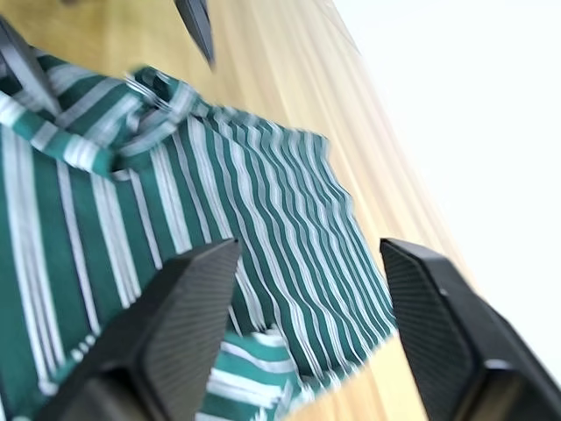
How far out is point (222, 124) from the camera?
256 millimetres

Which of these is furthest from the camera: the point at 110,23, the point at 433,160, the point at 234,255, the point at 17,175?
the point at 433,160

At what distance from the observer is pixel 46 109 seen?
0.508 ft

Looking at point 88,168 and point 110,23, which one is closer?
point 88,168

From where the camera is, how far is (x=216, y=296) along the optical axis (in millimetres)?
84

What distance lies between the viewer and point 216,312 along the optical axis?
8.5 centimetres

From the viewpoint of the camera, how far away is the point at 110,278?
151 millimetres

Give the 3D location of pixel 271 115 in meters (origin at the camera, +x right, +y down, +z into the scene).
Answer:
(-0.018, -0.139, 0.342)

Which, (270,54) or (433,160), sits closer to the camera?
(270,54)

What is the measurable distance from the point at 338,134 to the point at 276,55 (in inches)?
6.15

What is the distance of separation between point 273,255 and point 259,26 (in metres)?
0.378

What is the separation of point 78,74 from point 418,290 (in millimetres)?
233

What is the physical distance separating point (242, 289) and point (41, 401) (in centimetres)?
11.9

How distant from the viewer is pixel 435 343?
0.062 m

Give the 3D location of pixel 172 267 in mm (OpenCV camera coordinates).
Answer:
(-30, 12, 72)

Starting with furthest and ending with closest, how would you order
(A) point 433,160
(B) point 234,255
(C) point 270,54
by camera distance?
1. (A) point 433,160
2. (C) point 270,54
3. (B) point 234,255

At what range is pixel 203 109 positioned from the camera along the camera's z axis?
0.801ft

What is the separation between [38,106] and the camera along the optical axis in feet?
0.500

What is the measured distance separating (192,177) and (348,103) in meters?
0.456

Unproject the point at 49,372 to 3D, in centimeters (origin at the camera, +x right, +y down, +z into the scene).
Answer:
(-11.4, 7.1, 12.6)

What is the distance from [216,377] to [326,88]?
50.7 centimetres

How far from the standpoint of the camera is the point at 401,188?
1.855 ft

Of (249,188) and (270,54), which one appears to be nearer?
(249,188)
